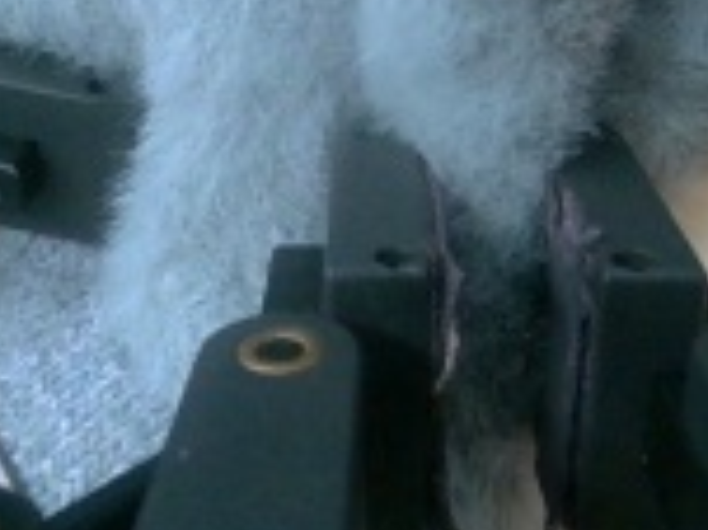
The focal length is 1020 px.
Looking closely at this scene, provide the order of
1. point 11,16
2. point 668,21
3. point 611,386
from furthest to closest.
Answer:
point 11,16, point 668,21, point 611,386

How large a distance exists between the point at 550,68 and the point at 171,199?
51 mm

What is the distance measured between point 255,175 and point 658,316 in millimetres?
55

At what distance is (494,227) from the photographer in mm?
99

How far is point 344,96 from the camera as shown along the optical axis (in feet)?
0.343

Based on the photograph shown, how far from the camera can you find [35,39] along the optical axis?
12.6cm

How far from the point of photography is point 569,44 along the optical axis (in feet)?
0.305

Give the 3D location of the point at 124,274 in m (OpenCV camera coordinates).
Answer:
(-0.029, 0.001, 0.129)

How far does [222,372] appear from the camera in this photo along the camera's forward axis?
0.069 meters

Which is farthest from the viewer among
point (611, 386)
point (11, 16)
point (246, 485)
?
point (11, 16)

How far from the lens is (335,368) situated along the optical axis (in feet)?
0.227

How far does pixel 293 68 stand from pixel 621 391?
0.054m

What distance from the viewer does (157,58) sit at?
0.392 feet

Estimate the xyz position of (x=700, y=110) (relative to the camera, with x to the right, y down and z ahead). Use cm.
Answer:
(3.8, -1.7, 10.9)

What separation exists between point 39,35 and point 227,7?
0.090 feet

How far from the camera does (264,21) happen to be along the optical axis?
0.373ft

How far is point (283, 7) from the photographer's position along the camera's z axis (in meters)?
0.112

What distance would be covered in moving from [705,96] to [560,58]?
0.077 ft

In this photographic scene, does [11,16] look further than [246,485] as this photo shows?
Yes

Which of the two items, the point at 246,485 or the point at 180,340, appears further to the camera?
the point at 180,340

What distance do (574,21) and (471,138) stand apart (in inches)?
0.57

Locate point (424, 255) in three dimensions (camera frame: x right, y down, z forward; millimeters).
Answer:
(5, -1, 79)

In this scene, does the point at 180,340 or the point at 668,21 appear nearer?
the point at 668,21
